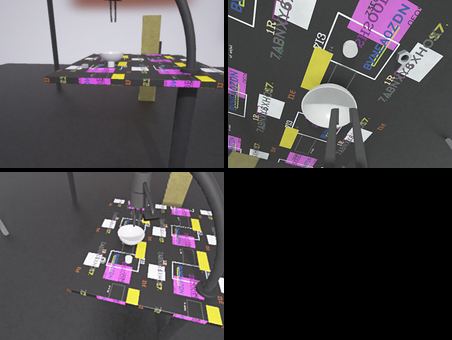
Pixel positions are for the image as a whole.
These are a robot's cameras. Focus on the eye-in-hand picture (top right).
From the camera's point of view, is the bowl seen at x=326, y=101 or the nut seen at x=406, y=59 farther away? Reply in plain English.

The more distant is the bowl.

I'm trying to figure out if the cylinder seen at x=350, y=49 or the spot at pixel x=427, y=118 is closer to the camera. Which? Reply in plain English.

The cylinder seen at x=350, y=49 is nearer.

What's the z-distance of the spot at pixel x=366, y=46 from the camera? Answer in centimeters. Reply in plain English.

Roughly 35.5 centimeters.

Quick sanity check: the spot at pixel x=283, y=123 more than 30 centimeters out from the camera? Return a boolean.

true

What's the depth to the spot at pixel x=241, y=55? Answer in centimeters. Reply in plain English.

37.8 centimeters, roughly.

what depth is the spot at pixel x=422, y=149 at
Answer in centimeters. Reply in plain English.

The spot at pixel x=422, y=149 sits about 193.0 centimeters away.

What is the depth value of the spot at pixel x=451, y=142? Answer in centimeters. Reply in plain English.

It's roughly 172.0 centimeters from the lens.

